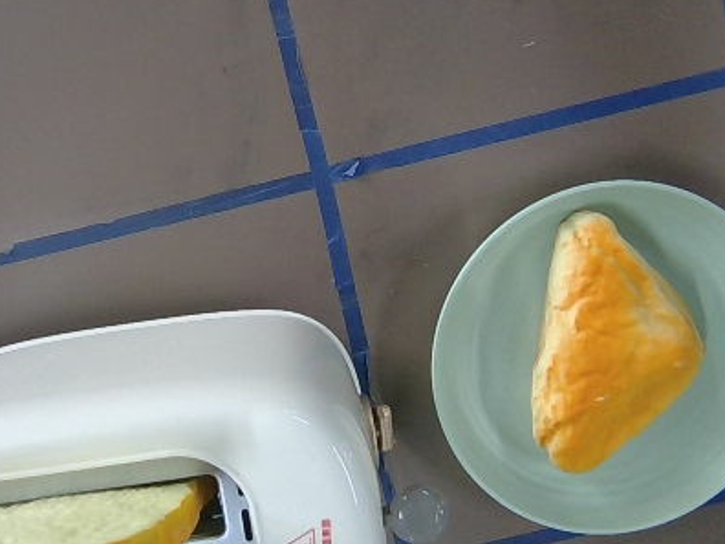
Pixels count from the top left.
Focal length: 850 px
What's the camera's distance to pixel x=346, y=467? 33.1cm
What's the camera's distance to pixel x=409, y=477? 50.3cm
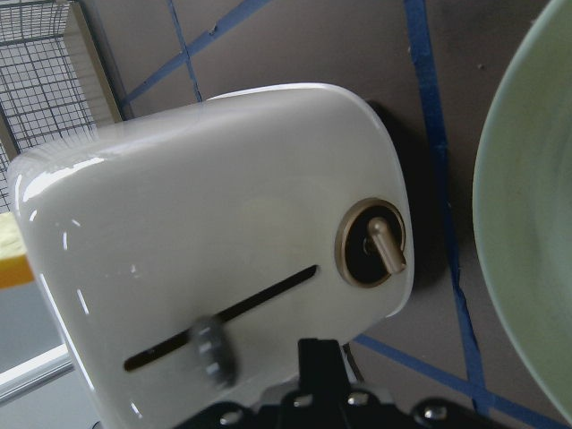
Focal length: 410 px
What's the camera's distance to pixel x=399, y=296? 20.1cm
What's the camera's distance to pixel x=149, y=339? 13.5cm
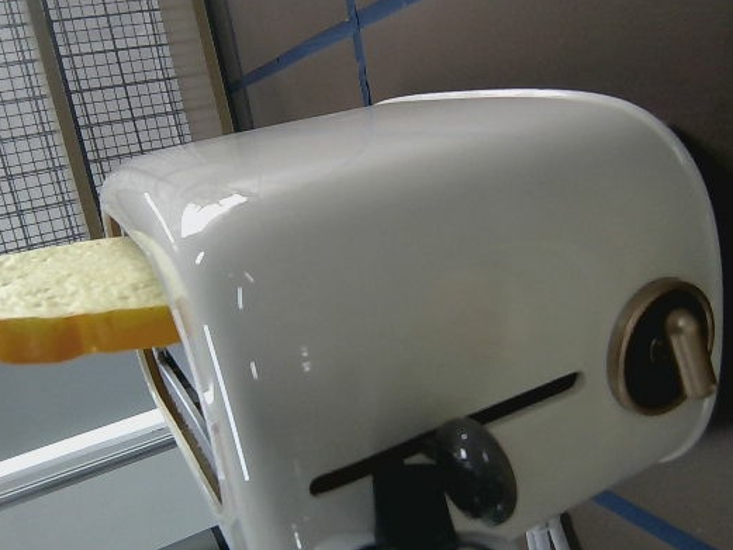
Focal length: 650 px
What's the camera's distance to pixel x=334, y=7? 39.9cm
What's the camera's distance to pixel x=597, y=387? 17.7cm
